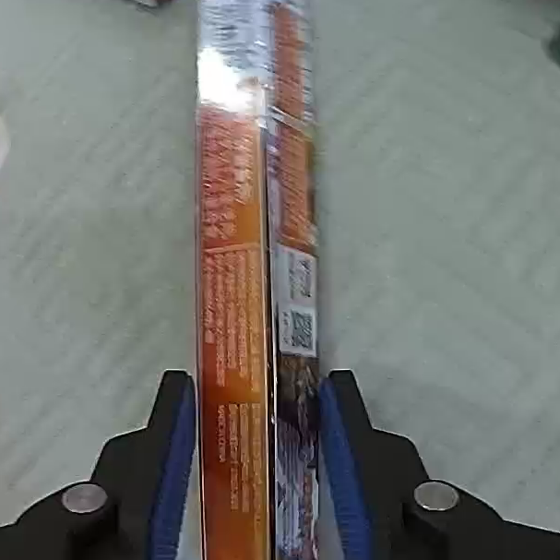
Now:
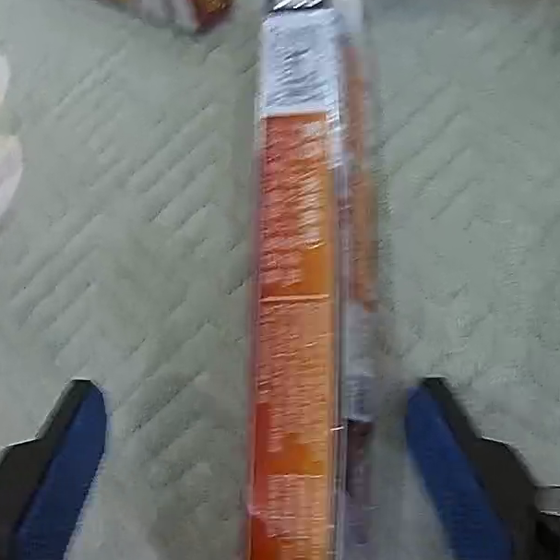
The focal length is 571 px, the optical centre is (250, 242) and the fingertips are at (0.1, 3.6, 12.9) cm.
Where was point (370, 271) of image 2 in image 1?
[308, 219]
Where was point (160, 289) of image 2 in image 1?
[125, 248]
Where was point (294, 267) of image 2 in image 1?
[229, 221]
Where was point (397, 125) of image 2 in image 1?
[337, 81]
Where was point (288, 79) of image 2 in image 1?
[222, 51]
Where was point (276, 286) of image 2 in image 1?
[214, 239]
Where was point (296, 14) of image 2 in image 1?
out of view
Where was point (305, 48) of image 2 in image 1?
[238, 20]
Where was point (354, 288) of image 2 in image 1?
[289, 235]
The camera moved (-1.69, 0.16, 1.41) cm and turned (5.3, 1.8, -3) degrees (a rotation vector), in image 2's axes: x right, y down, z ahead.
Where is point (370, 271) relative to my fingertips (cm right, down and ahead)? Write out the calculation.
In image 1: (308, 219)
Lens distortion: small
With the camera's turn undone = (308, 219) rotated by (-5.3, -1.8, 3) degrees = (290, 274)
Shift in x = 290 - 370 = -80 px
Pixels from centre = 290 - 250 = 40 px
Depth = (focal length * move right - pixels from centre * move ahead) / shift = (571 * (-1.69) - 40 * 1.41) / (-80) = (-964.99 - 56.4) / (-80) = -1021.39 / (-80) = 12.8 cm
Right of the camera = (x - centre x) * depth / focal length = (370 - 250) * 12.8 / 571 = 2.7 cm
Down from the camera = (y - centre y) * depth / focal length = (271 - 242) * 12.8 / 571 = 0.7 cm
From the fingertips = (right, down, depth) - fingertips = (2.7, 0.7, 12.8) - (0.1, 3.6, 12.9) = (2.6, -2.9, -0.1) cm
Between the fingers? no
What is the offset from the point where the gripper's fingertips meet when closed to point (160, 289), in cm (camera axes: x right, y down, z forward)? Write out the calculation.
In image 1: (125, 248)
Lens distortion: small
With the camera's turn undone = (125, 248) rotated by (-5.3, -1.8, 3) degrees = (104, 294)
Shift in x = 104 - 160 = -56 px
Pixels from centre = 104 - 250 = -146 px
Depth = (focal length * move right - pixels from centre * move ahead) / shift = (571 * (-1.69) - (-146) * 1.41) / (-56) = (-964.99 - (-205.86)) / (-56) = -759.13 / (-56) = 13.6 cm
Right of the camera = (x - centre x) * depth / focal length = (160 - 250) * 13.6 / 571 = -2.1 cm
Down from the camera = (y - centre y) * depth / focal length = (289 - 242) * 13.6 / 571 = 1.1 cm
From the fingertips = (right, down, depth) - fingertips = (-2.1, 1.1, 13.6) - (0.1, 3.6, 12.9) = (-2.2, -2.5, 0.7) cm
Between the fingers? no
